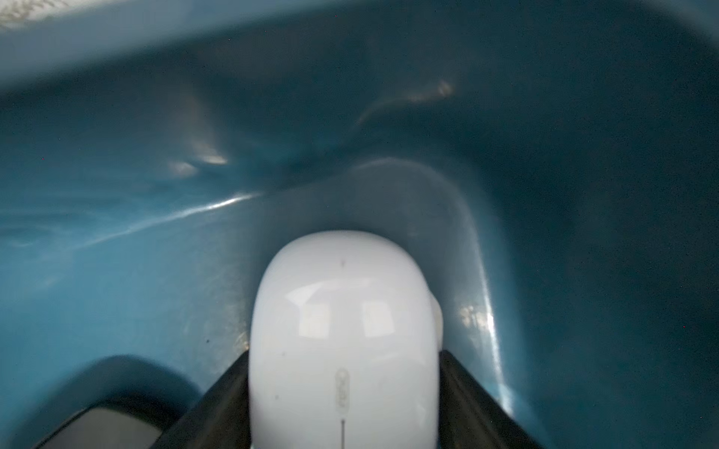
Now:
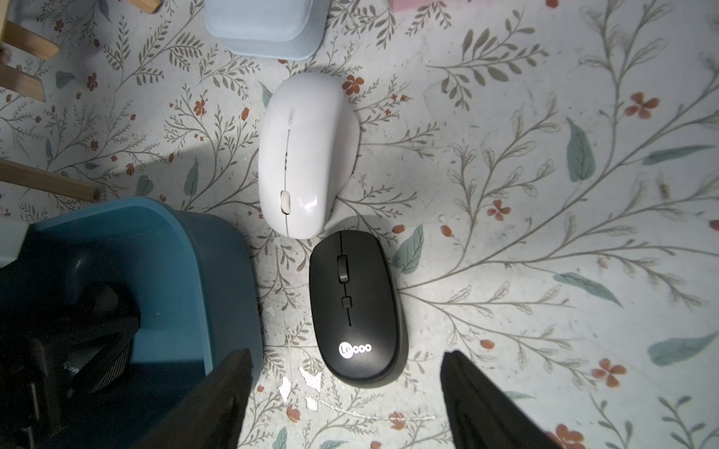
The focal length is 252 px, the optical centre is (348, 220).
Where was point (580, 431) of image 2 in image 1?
out of view
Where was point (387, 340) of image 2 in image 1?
out of view
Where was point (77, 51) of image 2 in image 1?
out of view
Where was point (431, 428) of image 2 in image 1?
out of view
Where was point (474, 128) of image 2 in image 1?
out of view
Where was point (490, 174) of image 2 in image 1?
out of view
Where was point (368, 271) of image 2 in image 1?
out of view
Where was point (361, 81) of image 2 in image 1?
out of view
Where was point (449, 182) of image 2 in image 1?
out of view
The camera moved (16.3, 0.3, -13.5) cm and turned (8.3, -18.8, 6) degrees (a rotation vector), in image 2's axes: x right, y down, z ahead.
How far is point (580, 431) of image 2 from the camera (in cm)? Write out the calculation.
In image 1: out of view, so can't triangulate
Depth by eye ~ 14.8 cm
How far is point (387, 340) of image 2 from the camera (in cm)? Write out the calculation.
In image 1: out of view, so can't triangulate
Depth by eye ~ 15.1 cm
